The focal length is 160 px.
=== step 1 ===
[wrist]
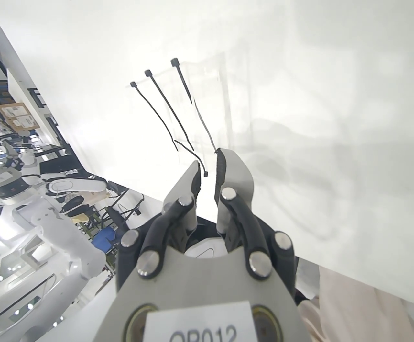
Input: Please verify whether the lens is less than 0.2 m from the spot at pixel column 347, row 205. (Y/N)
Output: Y
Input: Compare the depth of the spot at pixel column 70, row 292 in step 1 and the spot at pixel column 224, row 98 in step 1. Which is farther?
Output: spot at pixel column 70, row 292 in step 1
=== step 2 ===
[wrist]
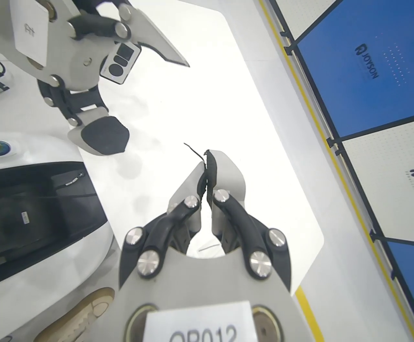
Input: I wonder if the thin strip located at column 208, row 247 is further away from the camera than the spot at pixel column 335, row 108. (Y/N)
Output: N
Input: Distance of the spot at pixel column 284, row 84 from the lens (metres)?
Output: 1.791
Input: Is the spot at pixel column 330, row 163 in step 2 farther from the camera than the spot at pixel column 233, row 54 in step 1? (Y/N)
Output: Y
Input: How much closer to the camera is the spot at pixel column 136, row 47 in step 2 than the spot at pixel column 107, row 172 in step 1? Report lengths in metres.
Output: 0.277
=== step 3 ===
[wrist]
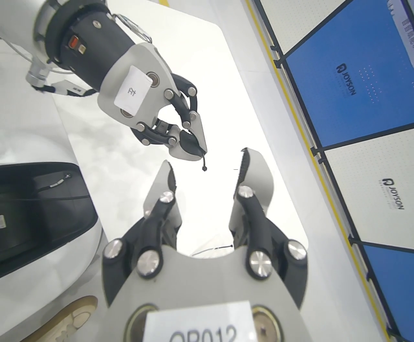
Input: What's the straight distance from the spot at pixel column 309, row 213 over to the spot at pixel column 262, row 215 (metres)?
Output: 2.085
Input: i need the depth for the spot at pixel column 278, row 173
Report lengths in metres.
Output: 0.574
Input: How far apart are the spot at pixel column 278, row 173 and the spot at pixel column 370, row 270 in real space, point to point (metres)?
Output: 2.662
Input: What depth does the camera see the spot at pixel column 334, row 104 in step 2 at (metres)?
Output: 1.806
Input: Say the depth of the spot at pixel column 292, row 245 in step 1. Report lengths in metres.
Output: 0.068
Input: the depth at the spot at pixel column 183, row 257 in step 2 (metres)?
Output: 0.060
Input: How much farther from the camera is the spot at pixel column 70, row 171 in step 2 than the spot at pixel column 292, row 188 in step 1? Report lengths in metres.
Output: 0.421
